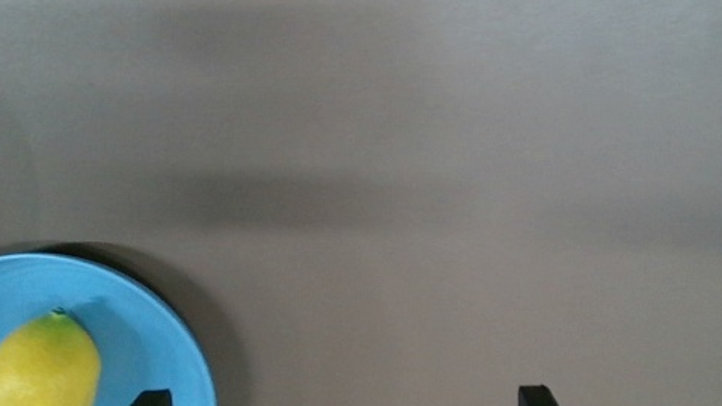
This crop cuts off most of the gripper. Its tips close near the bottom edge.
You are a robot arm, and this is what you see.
the depth at the lemon?
Roughly 0.327 meters
Tell me which way, left or right, the TCP should go for the lemon.
Left
